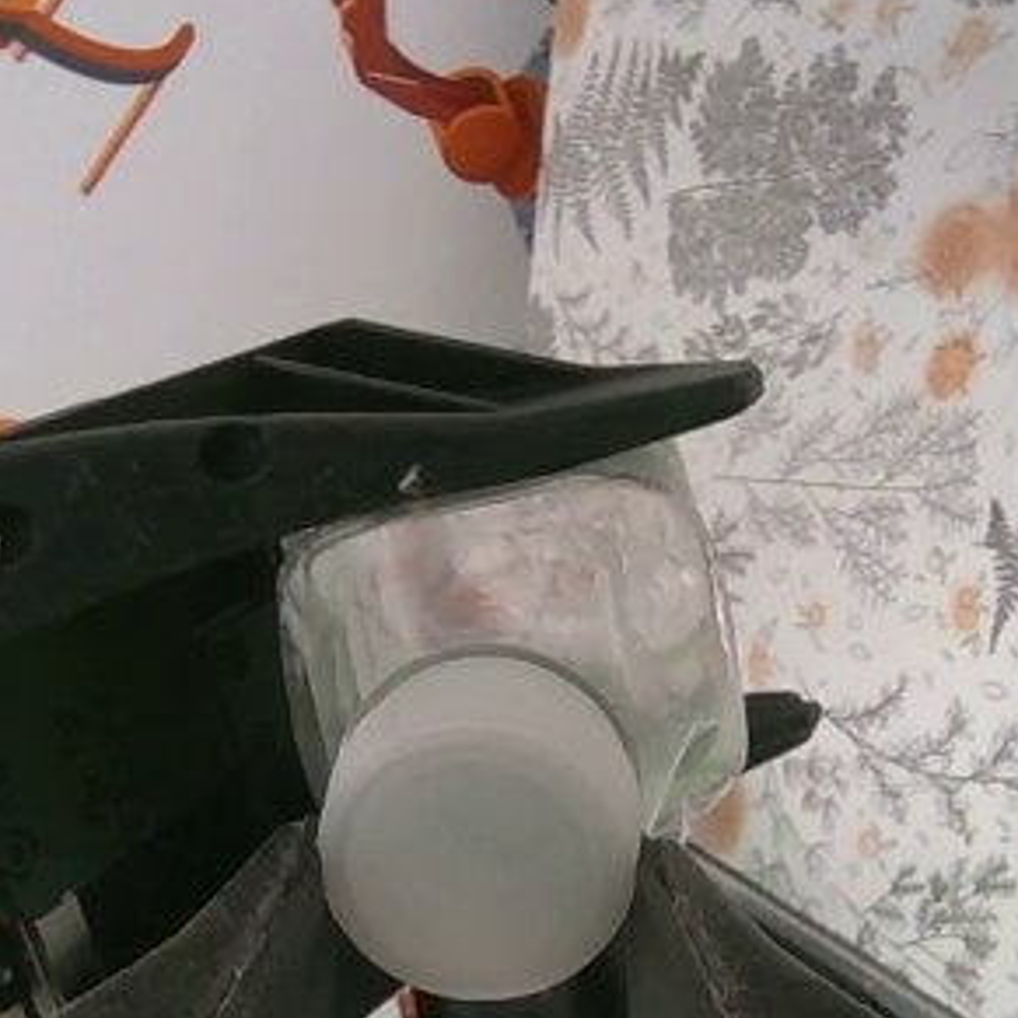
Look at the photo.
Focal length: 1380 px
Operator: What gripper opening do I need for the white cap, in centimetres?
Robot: 3.1 cm
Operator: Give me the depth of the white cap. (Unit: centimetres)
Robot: 13.1 cm
